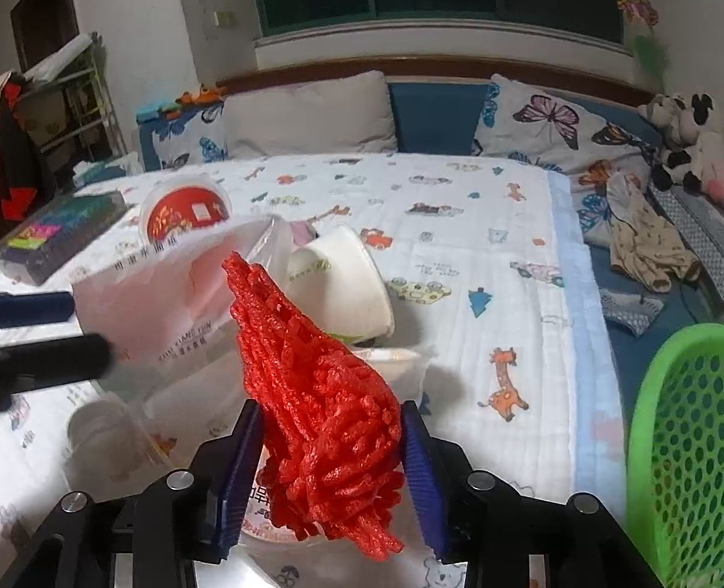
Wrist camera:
Checking the spot at pixel [250, 156] against the spot at pixel [169, 483], the farther from the camera turns out to be the spot at pixel [250, 156].
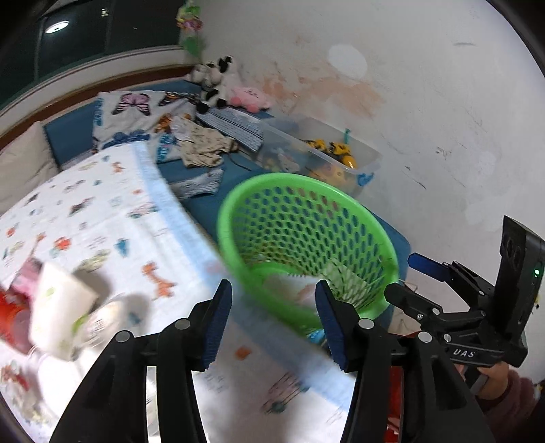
Checking the spot at pixel [202, 101] against the spot at pixel [279, 231], the farther from the camera turns out to be the spot at pixel [202, 101].
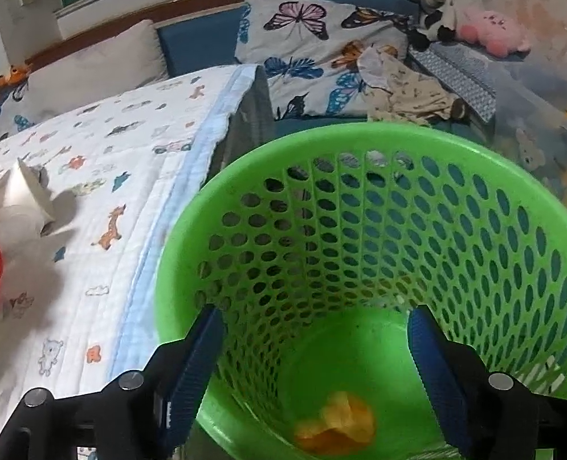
Checking the spot at pixel [319, 66] against the spot at pixel [370, 293], the farther from the camera turns out to be the spot at pixel [319, 66].
